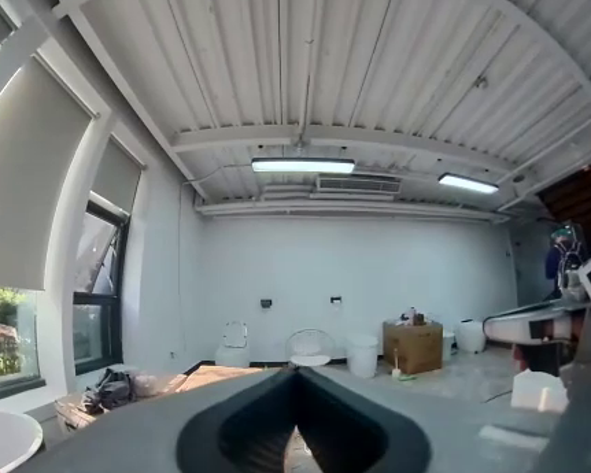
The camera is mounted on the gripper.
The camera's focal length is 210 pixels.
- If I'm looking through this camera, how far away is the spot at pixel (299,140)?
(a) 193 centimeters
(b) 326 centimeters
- (a)
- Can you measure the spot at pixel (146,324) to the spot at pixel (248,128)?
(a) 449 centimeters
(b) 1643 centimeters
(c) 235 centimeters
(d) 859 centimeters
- (c)
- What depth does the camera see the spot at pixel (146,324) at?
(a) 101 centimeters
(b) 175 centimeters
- (b)
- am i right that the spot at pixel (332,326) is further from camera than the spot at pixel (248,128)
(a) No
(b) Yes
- (b)
